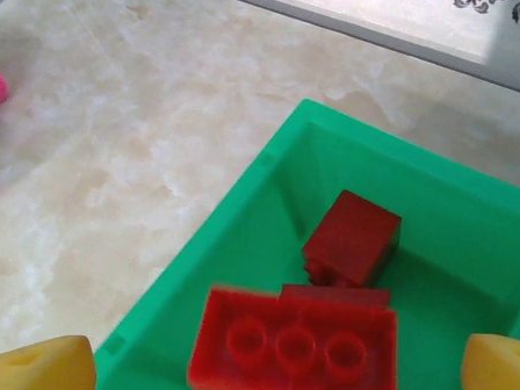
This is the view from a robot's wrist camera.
Q: How far does the camera sit from the darker red brick at (352,239)? A rough figure will do.
A: Around 21 centimeters
Q: What's the depth of the spot at (499,346) in this frame? A rough figure will do.
A: Around 8 centimeters
Q: What's the range from the camera to the spot at (488,209)? A rough figure will do.
A: Around 16 centimeters
Q: Now find how far the darker red brick at (352,239) is from the spot at (471,223). A rough figure will do.
A: Around 5 centimeters
Q: How far does the camera sit from the spot at (349,176)? A rough figure will do.
A: Around 21 centimeters
